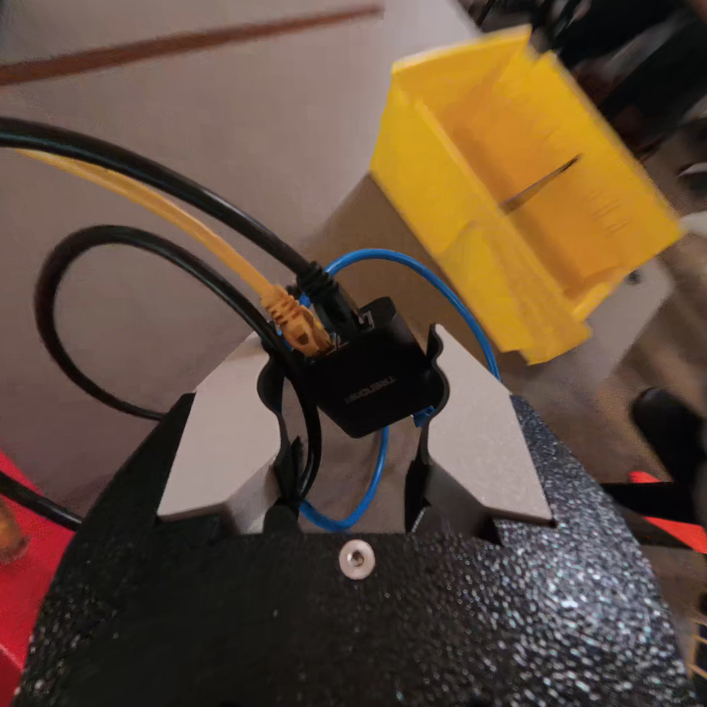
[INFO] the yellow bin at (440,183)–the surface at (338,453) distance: 26.2 cm.
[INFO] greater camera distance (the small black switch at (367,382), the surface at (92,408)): The surface at (92,408).
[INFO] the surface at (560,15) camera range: 149.6 cm.
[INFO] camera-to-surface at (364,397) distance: 12.6 cm.
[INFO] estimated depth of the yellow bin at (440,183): 27.4 cm.
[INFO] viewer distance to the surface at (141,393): 22.9 cm.
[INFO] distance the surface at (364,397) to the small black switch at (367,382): 0.8 cm.
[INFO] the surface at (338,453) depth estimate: 26.2 cm.
